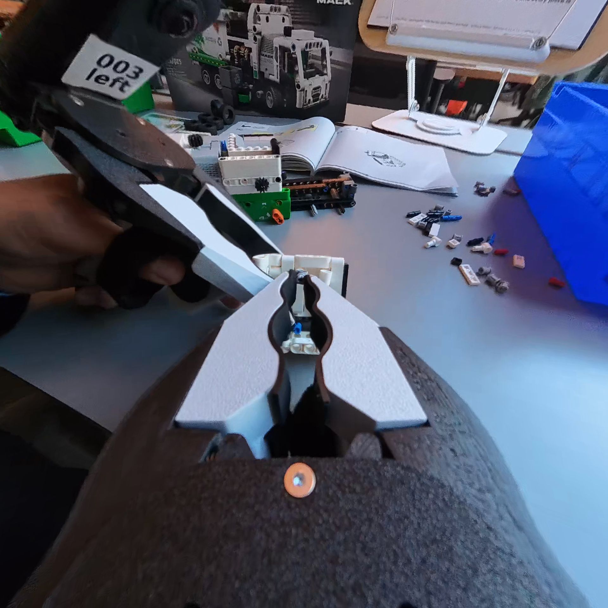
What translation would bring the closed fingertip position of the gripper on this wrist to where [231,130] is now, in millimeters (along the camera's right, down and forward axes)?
(-129, -294, 302)

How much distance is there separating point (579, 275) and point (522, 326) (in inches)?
3.24

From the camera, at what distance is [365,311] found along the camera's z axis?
0.657ft

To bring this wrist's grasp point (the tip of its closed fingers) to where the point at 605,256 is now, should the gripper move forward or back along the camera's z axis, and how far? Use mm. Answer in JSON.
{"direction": "forward", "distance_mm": 42}

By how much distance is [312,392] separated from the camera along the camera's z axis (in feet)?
0.52

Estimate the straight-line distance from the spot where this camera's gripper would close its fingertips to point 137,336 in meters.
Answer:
0.13

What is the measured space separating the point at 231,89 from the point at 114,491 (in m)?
0.64

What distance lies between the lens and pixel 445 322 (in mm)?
196

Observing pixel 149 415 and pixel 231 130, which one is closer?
pixel 149 415

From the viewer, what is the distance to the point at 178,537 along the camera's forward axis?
0.139 feet

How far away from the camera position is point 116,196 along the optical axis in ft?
0.36

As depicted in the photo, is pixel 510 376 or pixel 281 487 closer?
pixel 281 487

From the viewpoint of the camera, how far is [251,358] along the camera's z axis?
8.2 centimetres

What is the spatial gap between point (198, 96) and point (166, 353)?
1.882ft

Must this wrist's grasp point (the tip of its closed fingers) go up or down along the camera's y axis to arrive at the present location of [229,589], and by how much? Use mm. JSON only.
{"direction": "down", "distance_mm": 57}

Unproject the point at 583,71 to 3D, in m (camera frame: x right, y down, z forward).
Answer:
(2.454, -2.045, 2.242)

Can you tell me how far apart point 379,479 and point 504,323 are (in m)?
0.20

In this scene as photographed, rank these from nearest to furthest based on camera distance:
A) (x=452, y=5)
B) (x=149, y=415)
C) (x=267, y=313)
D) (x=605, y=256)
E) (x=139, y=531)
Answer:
1. (x=139, y=531)
2. (x=149, y=415)
3. (x=267, y=313)
4. (x=605, y=256)
5. (x=452, y=5)

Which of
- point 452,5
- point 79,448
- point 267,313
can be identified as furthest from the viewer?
point 452,5

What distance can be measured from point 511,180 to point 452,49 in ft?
0.66

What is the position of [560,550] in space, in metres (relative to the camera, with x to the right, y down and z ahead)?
(0.114, 0.110, 0.114)

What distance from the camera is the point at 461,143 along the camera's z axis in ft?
1.47

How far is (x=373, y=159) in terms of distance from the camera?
37.6 cm

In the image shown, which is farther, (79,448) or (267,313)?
(79,448)

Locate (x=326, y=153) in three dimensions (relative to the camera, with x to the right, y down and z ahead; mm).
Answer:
(34, -229, 387)

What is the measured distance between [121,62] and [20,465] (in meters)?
0.21

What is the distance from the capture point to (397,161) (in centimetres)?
38.4
